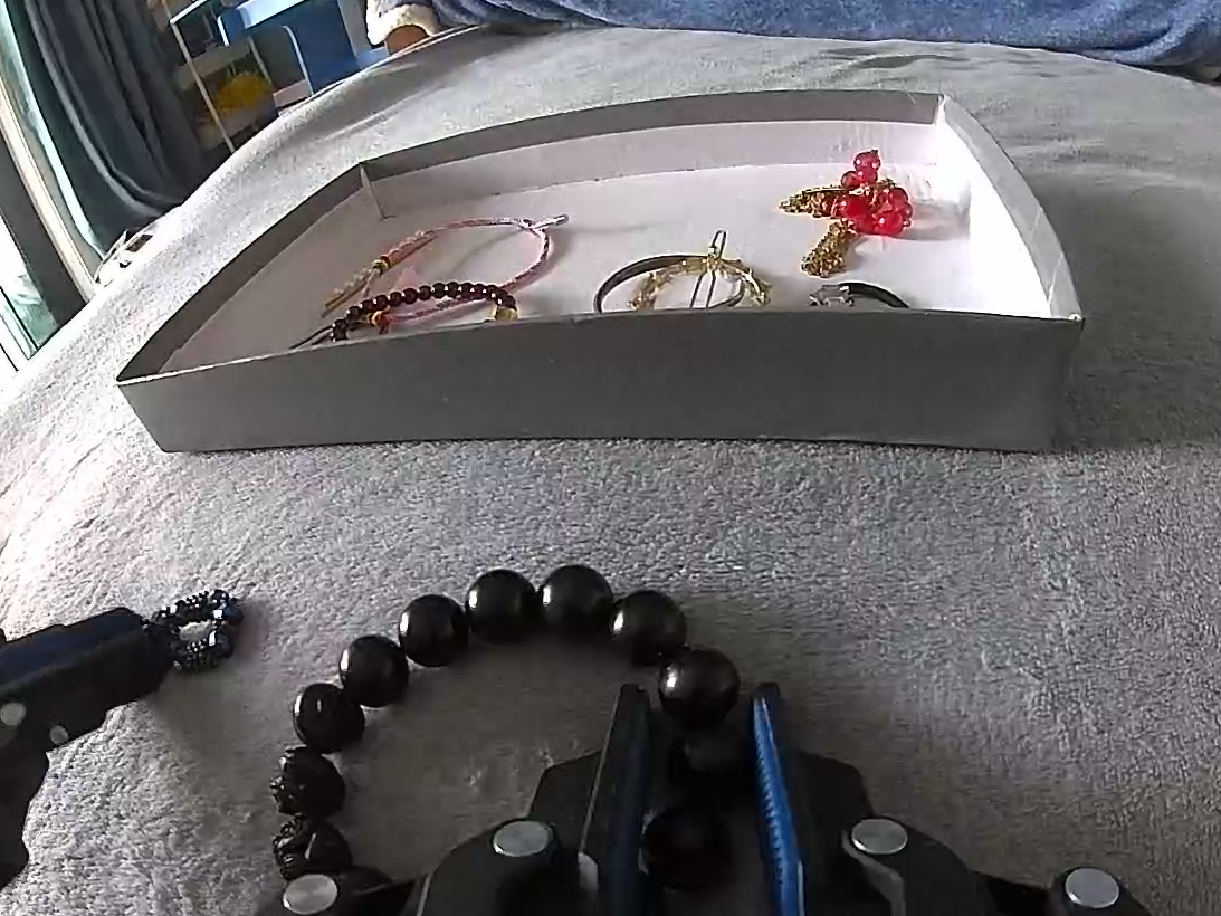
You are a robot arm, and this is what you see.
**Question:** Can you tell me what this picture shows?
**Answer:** A gripper is holding a bracelet of large black beads in front of a shallow box containing several bracelets and a red-beaded ornament, with part of another gripper holding a small dark beaded item at the left.

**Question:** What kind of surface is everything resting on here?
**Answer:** Everything is resting on a soft, fuzzy grey blanket or cover.

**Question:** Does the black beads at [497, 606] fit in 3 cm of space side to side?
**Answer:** Yes

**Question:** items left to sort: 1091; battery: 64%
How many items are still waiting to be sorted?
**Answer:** 1091 items

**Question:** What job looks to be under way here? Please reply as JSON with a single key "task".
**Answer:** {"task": "sorting or putting away bracelets and other jewellery with a shallow box"}

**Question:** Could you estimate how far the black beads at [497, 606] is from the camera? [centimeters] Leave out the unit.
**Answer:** 12.8

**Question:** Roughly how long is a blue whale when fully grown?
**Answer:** A fully grown blue whale is typically about 24 to 30 metres long.

